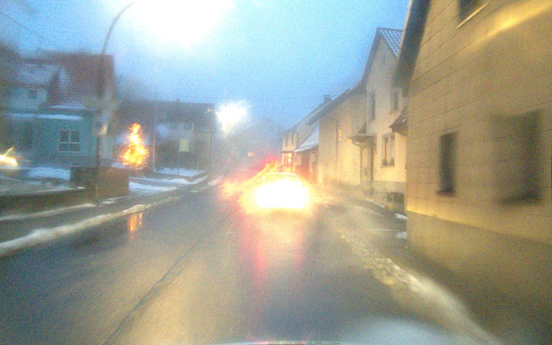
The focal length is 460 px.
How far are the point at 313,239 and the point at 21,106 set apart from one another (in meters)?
33.1

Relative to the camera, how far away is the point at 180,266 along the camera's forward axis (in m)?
7.24

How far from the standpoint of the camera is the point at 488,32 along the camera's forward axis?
582cm

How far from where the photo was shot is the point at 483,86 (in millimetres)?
5931

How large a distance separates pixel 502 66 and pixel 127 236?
319 inches

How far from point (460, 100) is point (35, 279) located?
6425 mm

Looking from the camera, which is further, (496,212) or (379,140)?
(379,140)

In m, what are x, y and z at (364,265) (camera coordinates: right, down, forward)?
(1.38, 1.49, 7.59)

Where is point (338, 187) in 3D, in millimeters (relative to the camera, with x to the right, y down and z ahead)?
(3967, 1133, 31659)

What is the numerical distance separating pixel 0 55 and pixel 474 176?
668 inches

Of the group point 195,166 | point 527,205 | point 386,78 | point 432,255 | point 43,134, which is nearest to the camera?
point 527,205

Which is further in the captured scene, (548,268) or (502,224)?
(502,224)

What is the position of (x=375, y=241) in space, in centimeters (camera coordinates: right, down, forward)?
(196, 142, 965)

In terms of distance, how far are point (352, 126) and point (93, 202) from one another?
68.5ft

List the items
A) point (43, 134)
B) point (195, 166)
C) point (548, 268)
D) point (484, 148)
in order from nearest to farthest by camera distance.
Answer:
point (548, 268), point (484, 148), point (43, 134), point (195, 166)

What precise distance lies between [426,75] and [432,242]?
280 centimetres

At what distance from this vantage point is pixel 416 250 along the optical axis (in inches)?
331

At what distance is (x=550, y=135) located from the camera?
14.7 ft

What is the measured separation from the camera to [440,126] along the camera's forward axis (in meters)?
7.45

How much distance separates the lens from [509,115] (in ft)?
17.3

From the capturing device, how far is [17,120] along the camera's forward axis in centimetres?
3375

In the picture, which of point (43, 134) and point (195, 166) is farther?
point (195, 166)

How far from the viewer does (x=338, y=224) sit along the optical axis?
13264 mm
